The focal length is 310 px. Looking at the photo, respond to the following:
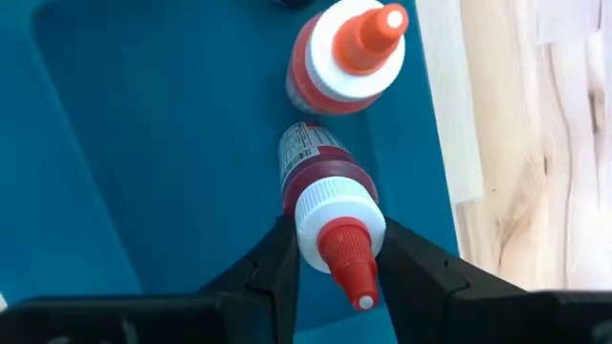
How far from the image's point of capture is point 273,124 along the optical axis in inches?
7.32

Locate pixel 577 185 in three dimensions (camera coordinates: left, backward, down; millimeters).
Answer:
(-186, -212, 8)

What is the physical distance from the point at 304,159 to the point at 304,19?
102mm

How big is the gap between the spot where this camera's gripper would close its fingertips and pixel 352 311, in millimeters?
132

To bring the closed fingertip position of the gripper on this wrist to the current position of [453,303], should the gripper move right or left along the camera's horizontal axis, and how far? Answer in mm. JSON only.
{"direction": "right", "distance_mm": 16}

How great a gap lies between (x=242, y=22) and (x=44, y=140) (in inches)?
4.72

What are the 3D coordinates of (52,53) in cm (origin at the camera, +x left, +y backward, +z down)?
(13.9, -16.7, -6.5)

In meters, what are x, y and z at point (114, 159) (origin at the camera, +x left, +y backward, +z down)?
(0.113, -0.181, -0.009)

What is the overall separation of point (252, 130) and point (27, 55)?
4.73 inches

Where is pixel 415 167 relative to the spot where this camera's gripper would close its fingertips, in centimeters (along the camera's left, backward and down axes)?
(-4.2, -4.1, -2.2)

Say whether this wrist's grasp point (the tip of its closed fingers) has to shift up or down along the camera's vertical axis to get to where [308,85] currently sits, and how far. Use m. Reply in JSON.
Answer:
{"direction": "up", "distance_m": 0.048}

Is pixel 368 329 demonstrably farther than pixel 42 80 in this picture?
Yes

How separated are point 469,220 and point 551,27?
130 millimetres

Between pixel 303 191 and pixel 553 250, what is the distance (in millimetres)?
219

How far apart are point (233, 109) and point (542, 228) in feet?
0.738

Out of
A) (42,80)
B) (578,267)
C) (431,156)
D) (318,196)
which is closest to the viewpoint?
(318,196)

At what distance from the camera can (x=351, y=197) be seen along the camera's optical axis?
8.9 centimetres

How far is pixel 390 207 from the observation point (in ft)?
0.642

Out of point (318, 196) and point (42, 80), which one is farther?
point (42, 80)

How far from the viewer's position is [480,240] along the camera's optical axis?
0.214 metres

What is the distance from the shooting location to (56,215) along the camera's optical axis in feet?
0.498

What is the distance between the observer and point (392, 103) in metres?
0.153

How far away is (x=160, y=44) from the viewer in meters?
0.172

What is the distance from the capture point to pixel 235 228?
7.72 inches

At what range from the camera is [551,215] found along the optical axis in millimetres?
215

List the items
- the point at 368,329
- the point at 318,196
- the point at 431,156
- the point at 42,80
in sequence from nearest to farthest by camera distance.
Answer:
the point at 318,196 → the point at 431,156 → the point at 42,80 → the point at 368,329
